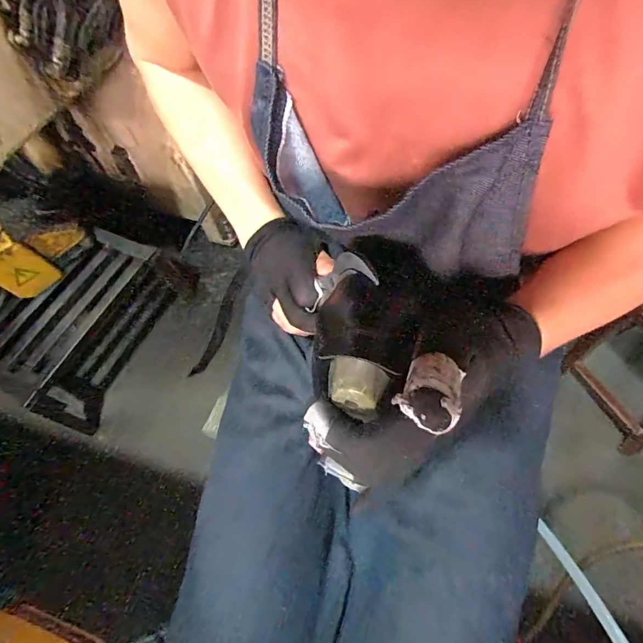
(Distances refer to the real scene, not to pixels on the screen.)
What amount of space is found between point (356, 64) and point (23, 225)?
1035 millimetres

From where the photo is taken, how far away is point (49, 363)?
92.5cm

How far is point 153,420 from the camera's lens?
3.883 feet

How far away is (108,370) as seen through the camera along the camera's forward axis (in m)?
1.148

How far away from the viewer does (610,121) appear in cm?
20.0

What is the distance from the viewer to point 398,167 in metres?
0.252

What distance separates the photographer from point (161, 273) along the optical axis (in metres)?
1.220

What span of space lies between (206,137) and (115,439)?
0.985 meters

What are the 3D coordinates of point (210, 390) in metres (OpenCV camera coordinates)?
(-0.350, 0.215, 1.283)

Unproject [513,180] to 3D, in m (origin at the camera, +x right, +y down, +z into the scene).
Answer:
(0.109, -0.080, 0.221)

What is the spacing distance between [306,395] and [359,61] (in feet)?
0.915

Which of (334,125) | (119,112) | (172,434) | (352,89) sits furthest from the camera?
(172,434)

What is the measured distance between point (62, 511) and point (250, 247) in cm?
99.0

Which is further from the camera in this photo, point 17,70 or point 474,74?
point 17,70

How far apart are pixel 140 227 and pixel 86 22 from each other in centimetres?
64.4

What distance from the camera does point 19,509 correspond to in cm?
95.1

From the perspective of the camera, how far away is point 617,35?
16.9 centimetres

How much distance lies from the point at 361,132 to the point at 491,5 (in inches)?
3.53

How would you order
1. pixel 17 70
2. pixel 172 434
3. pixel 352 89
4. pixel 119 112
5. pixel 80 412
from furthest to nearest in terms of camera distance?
1. pixel 172 434
2. pixel 80 412
3. pixel 119 112
4. pixel 17 70
5. pixel 352 89

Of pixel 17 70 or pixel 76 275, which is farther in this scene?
pixel 76 275

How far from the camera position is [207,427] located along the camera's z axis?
0.579 metres

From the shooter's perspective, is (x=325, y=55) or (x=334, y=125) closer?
(x=325, y=55)

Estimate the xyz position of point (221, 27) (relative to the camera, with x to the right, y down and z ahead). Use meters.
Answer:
(-0.057, -0.168, 0.222)
